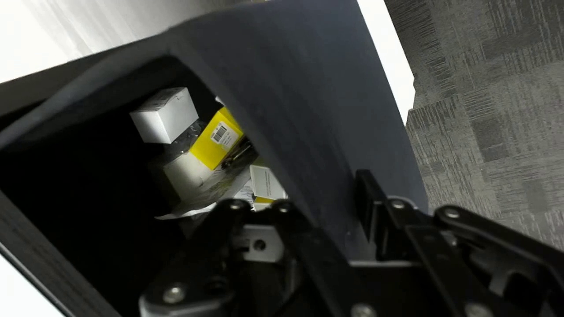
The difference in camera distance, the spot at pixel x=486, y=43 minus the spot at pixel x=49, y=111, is ninety-eight centimetres.
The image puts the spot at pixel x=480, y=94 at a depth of one hundred twenty centimetres.
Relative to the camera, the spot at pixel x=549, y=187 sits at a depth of one hundred twenty-eight centimetres.
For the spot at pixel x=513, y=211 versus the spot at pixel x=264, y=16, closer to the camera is the spot at pixel x=264, y=16.
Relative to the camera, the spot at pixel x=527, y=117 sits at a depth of one hundred eighteen centimetres.
